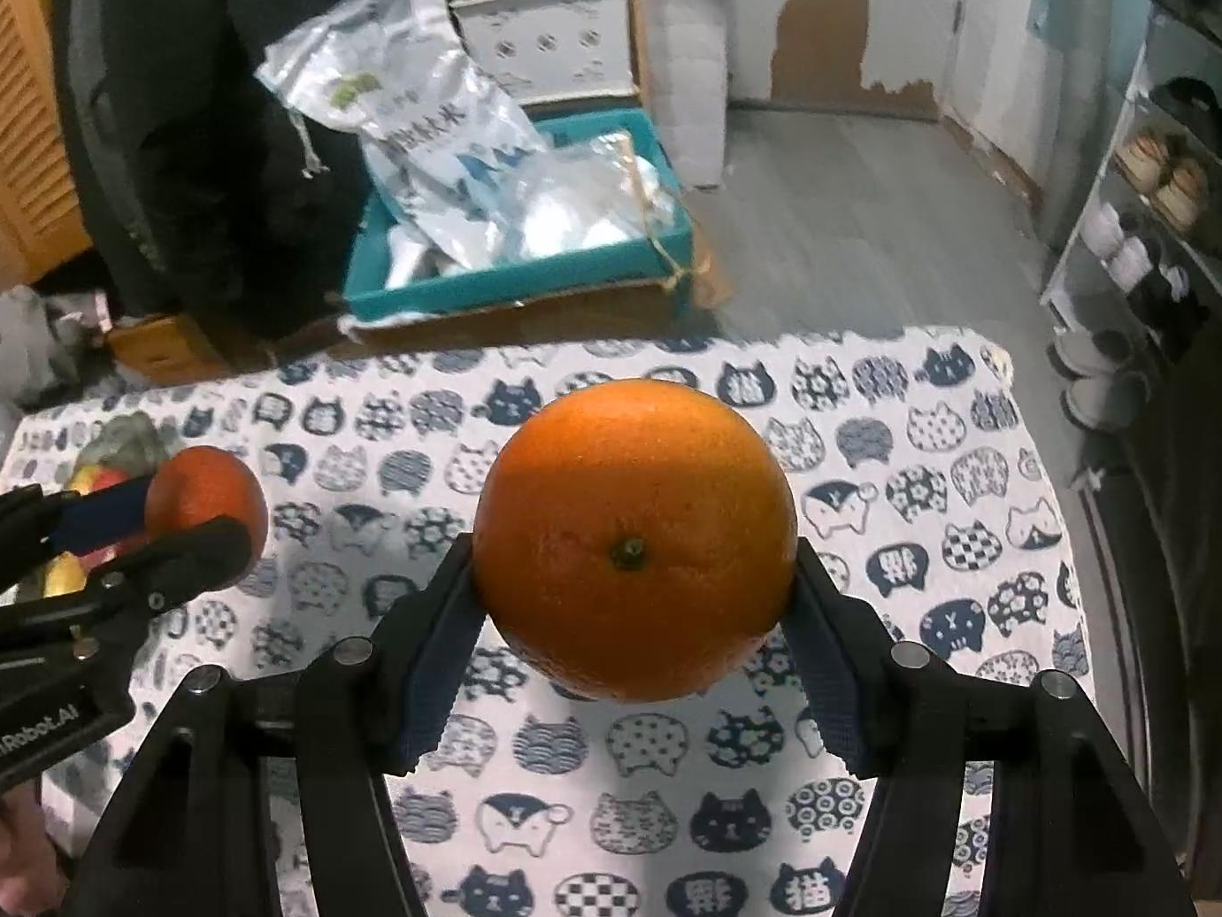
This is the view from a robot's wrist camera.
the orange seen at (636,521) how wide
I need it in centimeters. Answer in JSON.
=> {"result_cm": 6.0}
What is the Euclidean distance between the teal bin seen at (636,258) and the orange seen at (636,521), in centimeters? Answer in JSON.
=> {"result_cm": 44.6}
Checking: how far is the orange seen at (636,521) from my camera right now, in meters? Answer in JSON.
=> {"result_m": 0.084}
